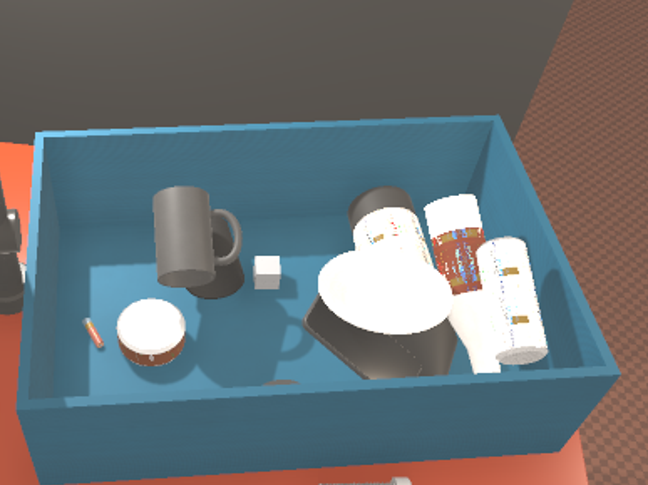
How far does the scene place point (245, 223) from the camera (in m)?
1.155

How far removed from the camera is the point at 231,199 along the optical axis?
1.124m

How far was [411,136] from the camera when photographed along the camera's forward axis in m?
1.098

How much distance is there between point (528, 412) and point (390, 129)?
400mm

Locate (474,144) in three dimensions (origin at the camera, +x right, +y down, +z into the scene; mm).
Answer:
(196, -129, 1132)

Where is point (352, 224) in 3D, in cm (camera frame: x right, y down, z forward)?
(3.6, -2.3, 111.6)

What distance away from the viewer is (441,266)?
98.4 centimetres

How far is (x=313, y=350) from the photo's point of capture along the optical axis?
1.025 metres

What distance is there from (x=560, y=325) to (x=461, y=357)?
14.4 cm

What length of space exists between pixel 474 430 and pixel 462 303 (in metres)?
0.145

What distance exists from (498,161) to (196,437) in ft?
1.770

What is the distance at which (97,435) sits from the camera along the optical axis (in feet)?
2.584

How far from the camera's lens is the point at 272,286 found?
1.076 metres

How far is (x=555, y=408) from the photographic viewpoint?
0.895m

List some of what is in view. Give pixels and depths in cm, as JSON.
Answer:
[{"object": "block", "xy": [267, 271], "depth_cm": 105.9}, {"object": "bottle", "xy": [462, 273], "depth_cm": 96.5}, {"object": "can", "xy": [151, 331], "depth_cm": 96.6}]
